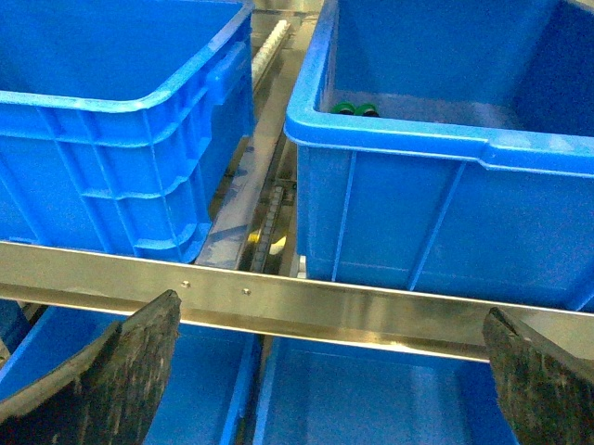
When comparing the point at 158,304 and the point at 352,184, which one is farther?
the point at 352,184

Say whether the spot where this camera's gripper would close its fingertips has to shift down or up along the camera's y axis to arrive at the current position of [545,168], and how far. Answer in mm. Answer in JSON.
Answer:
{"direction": "up", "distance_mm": 54}

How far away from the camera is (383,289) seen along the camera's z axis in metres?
0.295

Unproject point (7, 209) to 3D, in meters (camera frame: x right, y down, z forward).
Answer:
(-0.250, -0.015, 0.317)

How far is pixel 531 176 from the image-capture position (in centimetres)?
21.9

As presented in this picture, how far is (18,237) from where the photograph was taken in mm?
343

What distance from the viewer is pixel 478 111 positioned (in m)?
0.607

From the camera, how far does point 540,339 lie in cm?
8.6

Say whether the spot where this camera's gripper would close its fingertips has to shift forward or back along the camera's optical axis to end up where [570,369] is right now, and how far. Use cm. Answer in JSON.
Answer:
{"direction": "back", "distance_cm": 2.6}

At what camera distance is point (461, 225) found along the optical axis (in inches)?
10.18

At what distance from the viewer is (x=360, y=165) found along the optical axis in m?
0.233

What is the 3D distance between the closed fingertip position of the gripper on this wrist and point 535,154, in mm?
164

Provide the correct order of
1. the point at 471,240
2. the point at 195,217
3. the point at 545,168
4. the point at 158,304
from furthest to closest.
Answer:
the point at 195,217, the point at 471,240, the point at 545,168, the point at 158,304

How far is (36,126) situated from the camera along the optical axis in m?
0.251

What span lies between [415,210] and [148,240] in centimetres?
22.4

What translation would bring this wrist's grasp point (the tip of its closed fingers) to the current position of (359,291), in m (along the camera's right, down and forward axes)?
(0.041, 0.031, 0.195)

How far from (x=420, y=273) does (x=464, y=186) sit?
9.1 cm

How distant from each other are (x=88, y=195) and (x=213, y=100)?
0.440ft

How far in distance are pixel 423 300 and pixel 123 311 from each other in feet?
0.860

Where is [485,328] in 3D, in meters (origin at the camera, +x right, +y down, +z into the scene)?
(0.054, 0.029, 0.106)

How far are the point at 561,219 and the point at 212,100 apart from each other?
0.289 m

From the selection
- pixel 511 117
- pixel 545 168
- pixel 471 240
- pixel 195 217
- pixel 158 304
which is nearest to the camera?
pixel 158 304

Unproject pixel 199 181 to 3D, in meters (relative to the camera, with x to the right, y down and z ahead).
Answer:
(-0.089, -0.042, 0.339)

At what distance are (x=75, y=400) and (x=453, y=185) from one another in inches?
8.72

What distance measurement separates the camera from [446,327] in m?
0.309

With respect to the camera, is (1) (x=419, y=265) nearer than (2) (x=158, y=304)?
No
